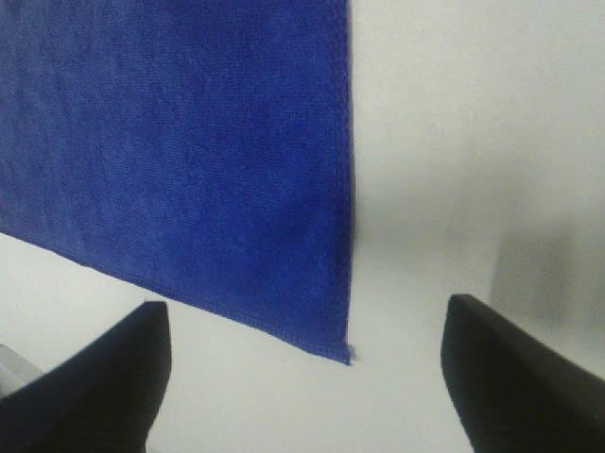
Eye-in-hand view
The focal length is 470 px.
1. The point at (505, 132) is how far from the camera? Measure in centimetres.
About 11 cm.
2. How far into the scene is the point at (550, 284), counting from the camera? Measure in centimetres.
About 11 cm.
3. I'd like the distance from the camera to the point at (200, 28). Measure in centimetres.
About 15 cm.
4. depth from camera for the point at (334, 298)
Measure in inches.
About 6 in.
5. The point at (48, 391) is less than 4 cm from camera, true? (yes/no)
No.
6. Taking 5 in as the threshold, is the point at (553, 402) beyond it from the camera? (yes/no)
No.
